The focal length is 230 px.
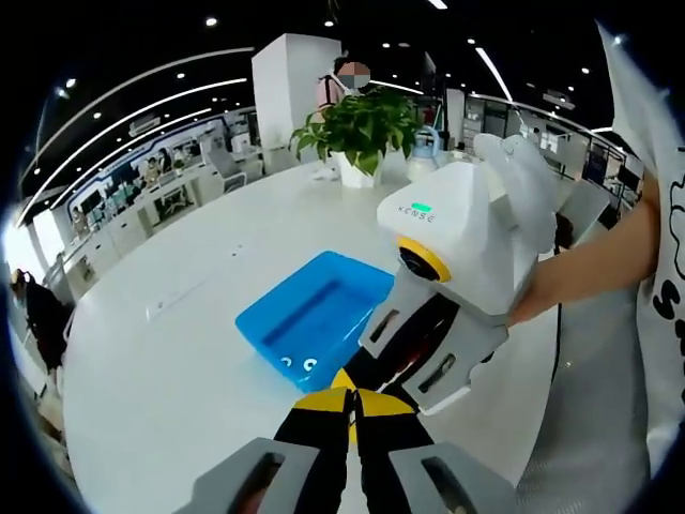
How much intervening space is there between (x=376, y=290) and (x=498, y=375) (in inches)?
7.81

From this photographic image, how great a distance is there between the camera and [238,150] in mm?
2375

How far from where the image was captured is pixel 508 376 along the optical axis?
0.211 m

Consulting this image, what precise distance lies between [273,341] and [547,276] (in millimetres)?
299

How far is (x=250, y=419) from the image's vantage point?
199mm

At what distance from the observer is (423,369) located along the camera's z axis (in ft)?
0.396

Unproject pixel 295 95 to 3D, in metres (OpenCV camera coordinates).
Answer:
(-0.740, -2.311, 2.123)

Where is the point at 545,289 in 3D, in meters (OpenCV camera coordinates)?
(0.121, 0.008, 0.105)

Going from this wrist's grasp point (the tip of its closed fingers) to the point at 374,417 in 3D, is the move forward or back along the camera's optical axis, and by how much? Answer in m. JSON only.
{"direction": "back", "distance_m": 0.036}

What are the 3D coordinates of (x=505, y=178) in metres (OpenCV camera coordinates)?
(0.061, -0.040, 0.070)

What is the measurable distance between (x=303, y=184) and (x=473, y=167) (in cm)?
81.5

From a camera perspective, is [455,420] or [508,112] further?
[508,112]

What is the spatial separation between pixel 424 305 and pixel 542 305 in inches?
3.33

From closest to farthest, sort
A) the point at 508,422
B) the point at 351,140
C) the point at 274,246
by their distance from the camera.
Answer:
the point at 508,422, the point at 274,246, the point at 351,140

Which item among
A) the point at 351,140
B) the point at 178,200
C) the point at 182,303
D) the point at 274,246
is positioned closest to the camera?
the point at 182,303

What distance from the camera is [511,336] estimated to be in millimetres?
253

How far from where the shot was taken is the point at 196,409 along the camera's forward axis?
0.651 ft

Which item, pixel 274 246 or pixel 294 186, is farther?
pixel 294 186

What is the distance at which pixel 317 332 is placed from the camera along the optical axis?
0.289 meters

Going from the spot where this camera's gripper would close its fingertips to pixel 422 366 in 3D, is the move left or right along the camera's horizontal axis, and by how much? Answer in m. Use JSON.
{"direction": "right", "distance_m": 0.037}

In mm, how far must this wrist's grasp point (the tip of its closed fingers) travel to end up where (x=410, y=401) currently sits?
35

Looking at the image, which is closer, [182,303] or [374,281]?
[374,281]

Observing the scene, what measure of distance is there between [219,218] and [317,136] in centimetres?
40.7

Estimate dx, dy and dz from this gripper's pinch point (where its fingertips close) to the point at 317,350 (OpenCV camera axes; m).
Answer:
(-0.049, 0.033, 0.152)

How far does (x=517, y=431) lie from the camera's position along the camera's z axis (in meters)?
0.156

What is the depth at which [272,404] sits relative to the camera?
0.707 feet

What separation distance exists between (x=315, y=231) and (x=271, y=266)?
0.139 metres
